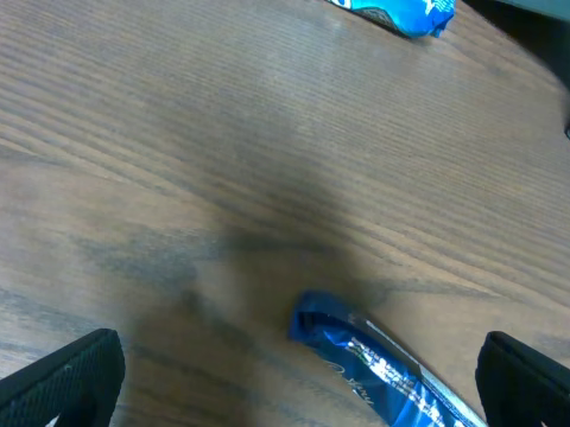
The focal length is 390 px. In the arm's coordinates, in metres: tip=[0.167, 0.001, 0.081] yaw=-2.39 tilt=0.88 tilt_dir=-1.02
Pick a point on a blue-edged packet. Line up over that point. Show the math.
Blue-edged packet: at (393, 383)
Where the gripper would land: (244, 362)
Gap right in the image ≈ 0.070 m
Gap up in the image ≈ -0.009 m
Image right, in the arm's axes = (cos(yaw), sin(yaw)) = (cos(-2.39), sin(-2.39)) = (-0.731, -0.683)
Image up, in the arm's axes = (-sin(yaw), cos(yaw)) = (0.683, -0.731)
Move = gap right * image right + gap up * image up = 0.070 * (-0.731, -0.683) + (-0.009) * (0.683, -0.731) = (-0.057, -0.041) m
New position = tip + move = (0.167, 0.001) + (-0.057, -0.041) = (0.110, -0.040) m
Length of the move = sqrt((-0.057)^2 + (-0.041)^2) = 0.070 m
Lined up to begin with (within 0.02 m)? 0.070 >= 0.02, so no
